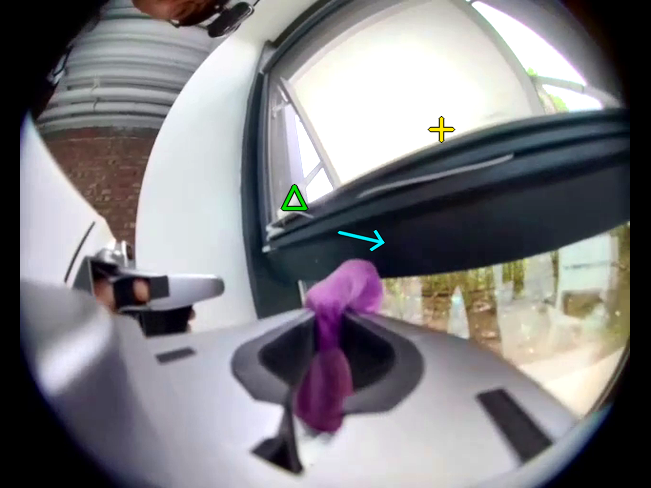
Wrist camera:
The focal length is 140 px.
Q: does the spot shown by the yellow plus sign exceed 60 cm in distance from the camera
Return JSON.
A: {"answer": false}
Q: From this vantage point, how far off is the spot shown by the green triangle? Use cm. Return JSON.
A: {"answer_cm": 39.0}
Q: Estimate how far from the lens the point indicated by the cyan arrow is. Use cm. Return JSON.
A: {"answer_cm": 15.7}
